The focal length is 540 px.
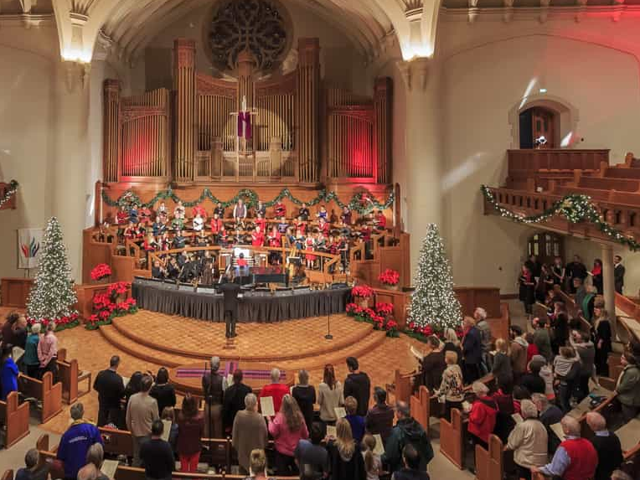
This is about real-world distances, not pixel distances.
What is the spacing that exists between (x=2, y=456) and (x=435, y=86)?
40.9 ft

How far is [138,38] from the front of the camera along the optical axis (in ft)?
56.8

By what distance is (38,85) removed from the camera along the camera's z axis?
14088 millimetres

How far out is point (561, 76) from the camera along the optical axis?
49.8ft

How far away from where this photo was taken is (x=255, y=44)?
18.2 metres

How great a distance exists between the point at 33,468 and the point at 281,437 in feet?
8.12

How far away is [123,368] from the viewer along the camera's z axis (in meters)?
9.50

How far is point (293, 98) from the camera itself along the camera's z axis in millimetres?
16768

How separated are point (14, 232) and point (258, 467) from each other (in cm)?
1305

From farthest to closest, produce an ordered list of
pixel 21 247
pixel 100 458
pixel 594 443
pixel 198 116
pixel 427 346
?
pixel 198 116
pixel 21 247
pixel 427 346
pixel 594 443
pixel 100 458

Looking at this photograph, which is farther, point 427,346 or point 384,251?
point 384,251

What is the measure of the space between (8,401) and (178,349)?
13.6 feet

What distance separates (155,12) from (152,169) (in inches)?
206

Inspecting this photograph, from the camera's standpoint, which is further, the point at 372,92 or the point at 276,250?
the point at 372,92

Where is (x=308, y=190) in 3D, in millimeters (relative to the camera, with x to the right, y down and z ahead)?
(-454, -1514, 16798)

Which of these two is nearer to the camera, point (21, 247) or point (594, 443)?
point (594, 443)

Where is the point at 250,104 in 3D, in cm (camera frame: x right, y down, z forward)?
(-226, -422, 1677)

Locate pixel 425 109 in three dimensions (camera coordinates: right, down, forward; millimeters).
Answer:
(2512, -3292, 14344)

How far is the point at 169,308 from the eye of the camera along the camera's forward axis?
1240cm

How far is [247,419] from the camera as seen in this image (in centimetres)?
530

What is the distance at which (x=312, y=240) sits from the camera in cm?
1463

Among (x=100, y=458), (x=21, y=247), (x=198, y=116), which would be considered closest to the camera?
(x=100, y=458)

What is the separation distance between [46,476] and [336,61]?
16914 mm
